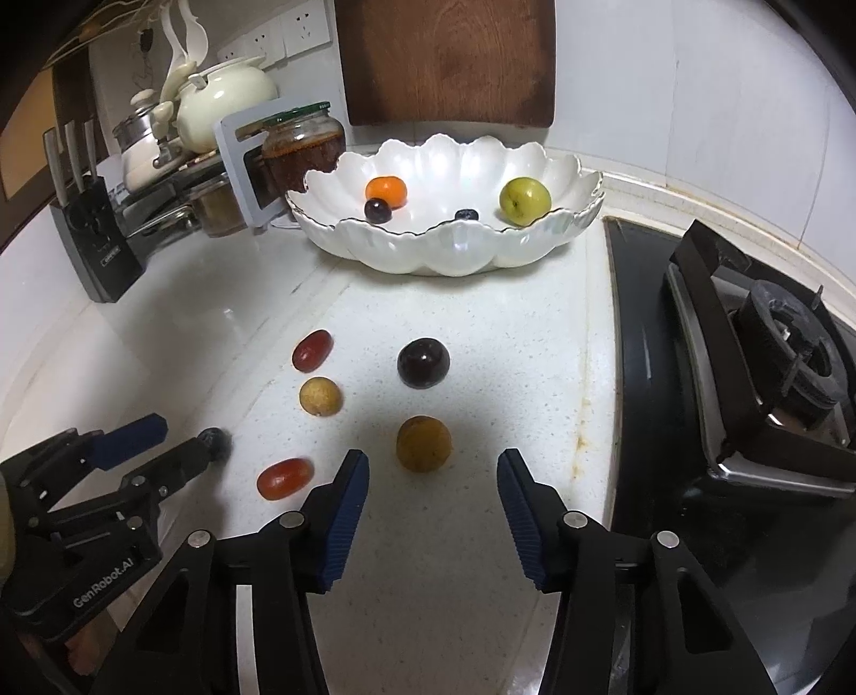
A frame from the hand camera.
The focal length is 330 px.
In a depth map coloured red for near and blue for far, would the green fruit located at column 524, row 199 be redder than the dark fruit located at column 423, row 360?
no
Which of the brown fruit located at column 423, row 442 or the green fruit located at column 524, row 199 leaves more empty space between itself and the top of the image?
the brown fruit
